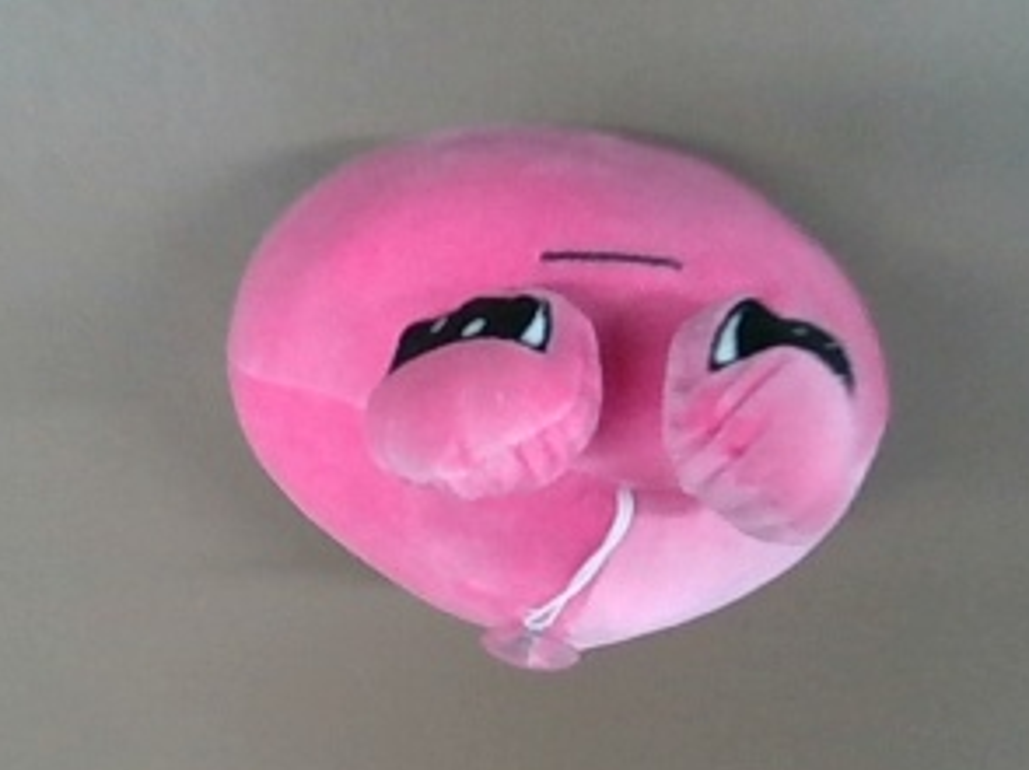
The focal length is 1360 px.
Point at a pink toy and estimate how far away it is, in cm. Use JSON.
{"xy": [551, 372], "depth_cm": 28.4}
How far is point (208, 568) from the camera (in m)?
0.500
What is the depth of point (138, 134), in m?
0.455
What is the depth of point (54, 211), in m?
0.463
